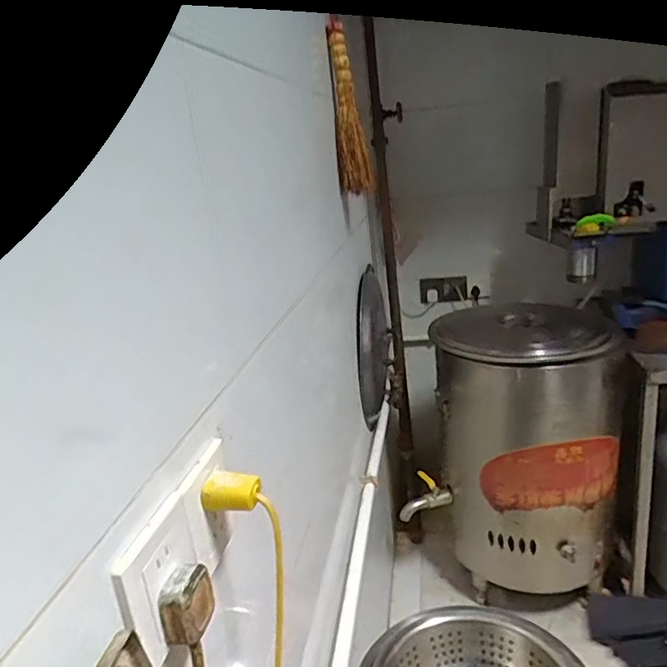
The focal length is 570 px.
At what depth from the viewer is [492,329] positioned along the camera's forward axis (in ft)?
5.298

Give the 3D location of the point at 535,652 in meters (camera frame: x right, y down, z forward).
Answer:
(0.339, 0.535, 0.948)

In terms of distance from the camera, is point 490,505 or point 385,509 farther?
point 385,509

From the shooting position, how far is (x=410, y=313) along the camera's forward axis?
223.1 cm

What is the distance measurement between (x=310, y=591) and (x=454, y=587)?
103.1cm

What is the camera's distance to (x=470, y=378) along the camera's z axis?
4.739ft

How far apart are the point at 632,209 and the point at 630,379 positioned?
544 millimetres

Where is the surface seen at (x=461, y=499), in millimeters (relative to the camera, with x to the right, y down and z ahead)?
(367, 475, 1617)

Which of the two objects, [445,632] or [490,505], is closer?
[445,632]

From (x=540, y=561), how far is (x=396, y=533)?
0.557m

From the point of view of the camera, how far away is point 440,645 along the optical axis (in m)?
0.995

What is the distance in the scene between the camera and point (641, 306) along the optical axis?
1774 mm

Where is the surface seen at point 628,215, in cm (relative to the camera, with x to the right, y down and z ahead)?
(85.9, -34.2, 164.3)

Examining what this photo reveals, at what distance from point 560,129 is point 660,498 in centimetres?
106.7

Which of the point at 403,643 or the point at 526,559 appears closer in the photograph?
the point at 403,643

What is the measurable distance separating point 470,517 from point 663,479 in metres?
0.502

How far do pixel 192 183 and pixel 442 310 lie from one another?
1.366 m

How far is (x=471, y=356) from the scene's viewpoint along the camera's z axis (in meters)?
1.430

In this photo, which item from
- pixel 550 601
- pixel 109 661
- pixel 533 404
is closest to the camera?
pixel 109 661

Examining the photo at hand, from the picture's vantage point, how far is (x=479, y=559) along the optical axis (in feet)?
5.266

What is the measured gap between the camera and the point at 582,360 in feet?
4.518

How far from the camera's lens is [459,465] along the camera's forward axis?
1.594 metres

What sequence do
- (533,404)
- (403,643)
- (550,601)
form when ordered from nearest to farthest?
1. (403,643)
2. (533,404)
3. (550,601)
